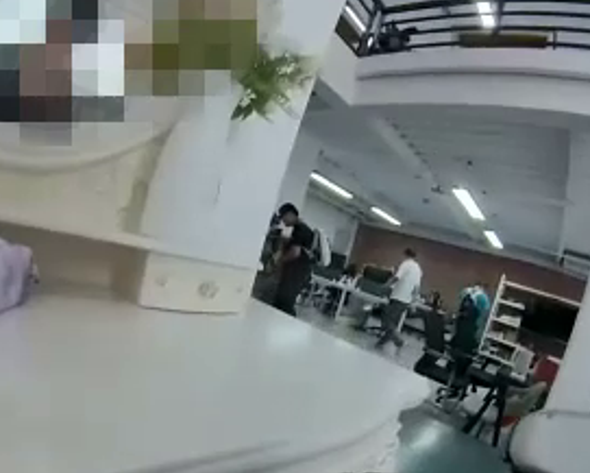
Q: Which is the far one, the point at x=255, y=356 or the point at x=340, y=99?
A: the point at x=340, y=99
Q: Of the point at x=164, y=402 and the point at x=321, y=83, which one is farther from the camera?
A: the point at x=321, y=83
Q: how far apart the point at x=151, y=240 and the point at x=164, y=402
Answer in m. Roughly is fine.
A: 0.2 m
